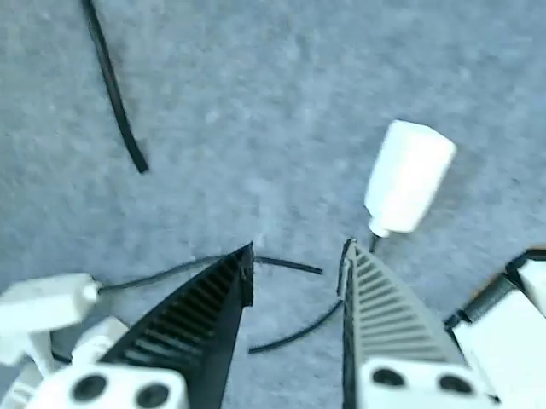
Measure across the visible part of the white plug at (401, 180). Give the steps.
Actual size ≈ 3.2 cm
Opposite edges: (374, 167), (434, 196)
Size in the image = √((434 - 374)² + (196 - 167)²) = 67 px
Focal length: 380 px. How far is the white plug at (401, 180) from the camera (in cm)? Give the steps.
Distance = focal length · actual size / size in the image = 380 · 3.2 / 67 = 18.1 cm
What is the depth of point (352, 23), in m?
0.166
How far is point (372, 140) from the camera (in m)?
0.190
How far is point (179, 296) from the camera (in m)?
0.101
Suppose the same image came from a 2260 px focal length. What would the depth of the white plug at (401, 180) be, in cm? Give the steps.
Distance = focal length · actual size / size in the image = 2260 · 3.2 / 67 = 107.9 cm
